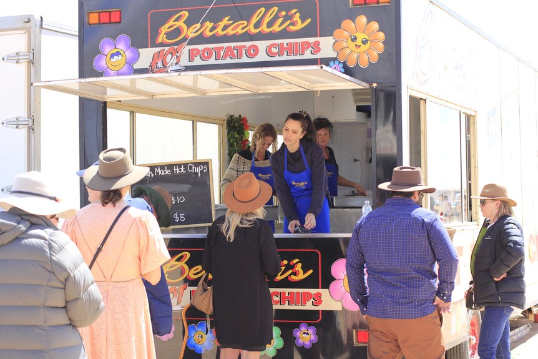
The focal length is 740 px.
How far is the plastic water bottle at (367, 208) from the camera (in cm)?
548.8
